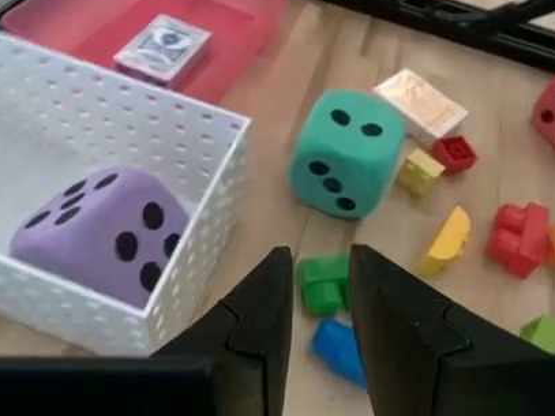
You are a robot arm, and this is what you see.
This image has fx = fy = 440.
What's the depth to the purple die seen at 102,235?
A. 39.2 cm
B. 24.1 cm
B
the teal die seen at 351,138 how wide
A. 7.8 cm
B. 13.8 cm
A
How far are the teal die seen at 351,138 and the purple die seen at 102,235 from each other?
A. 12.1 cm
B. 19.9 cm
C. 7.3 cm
B
